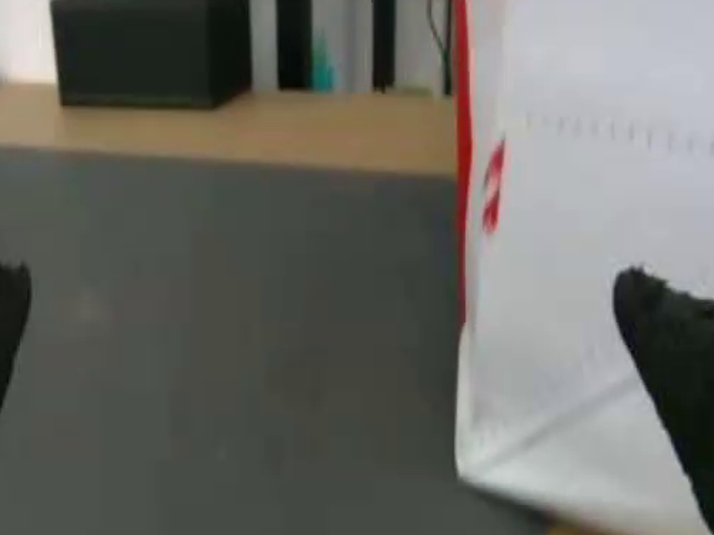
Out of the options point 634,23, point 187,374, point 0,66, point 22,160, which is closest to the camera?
point 634,23

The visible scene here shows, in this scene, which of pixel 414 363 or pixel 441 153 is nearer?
pixel 414 363

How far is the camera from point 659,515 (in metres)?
0.226

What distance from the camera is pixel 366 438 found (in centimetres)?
29.0

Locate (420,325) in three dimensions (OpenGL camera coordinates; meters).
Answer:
(0.031, -0.024, -0.368)

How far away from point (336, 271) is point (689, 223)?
245mm

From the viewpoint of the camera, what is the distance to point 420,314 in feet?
1.245

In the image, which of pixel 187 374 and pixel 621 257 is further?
pixel 187 374

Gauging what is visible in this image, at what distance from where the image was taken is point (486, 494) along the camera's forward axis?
25.9cm

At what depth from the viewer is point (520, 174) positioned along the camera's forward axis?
22.7 cm

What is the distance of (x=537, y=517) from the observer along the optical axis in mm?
249

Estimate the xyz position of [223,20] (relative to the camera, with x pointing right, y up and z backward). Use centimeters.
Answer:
(-15.3, 20.9, -77.5)

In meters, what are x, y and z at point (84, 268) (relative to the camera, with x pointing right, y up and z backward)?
(-0.176, -0.001, -0.426)

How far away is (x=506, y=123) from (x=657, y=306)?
11.3 centimetres

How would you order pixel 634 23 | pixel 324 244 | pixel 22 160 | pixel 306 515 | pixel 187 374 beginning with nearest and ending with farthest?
pixel 634 23 < pixel 306 515 < pixel 187 374 < pixel 324 244 < pixel 22 160

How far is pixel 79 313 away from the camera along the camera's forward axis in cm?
37.8

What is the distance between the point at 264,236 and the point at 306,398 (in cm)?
17.3

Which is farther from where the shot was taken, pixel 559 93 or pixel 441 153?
pixel 441 153

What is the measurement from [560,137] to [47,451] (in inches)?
8.66

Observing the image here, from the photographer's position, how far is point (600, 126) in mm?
210

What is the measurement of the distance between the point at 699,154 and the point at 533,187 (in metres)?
0.046

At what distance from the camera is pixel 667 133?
20.1 centimetres

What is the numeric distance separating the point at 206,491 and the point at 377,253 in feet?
0.691
